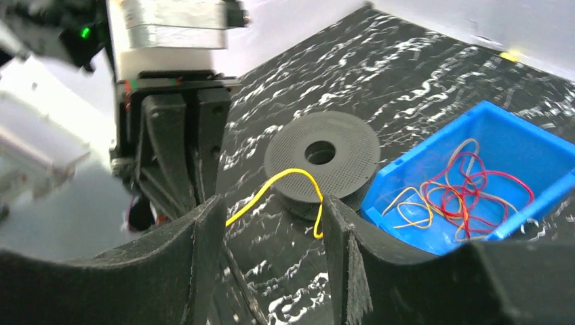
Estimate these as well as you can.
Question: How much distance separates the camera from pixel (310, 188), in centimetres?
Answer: 46.5 cm.

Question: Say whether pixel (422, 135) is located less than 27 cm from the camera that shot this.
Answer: No.

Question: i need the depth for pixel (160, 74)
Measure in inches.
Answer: 7.1 in.

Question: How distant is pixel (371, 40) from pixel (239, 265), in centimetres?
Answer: 65.9 cm.

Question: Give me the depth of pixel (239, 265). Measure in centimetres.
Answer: 48.7 cm.

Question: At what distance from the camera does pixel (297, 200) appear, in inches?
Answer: 18.1 in.

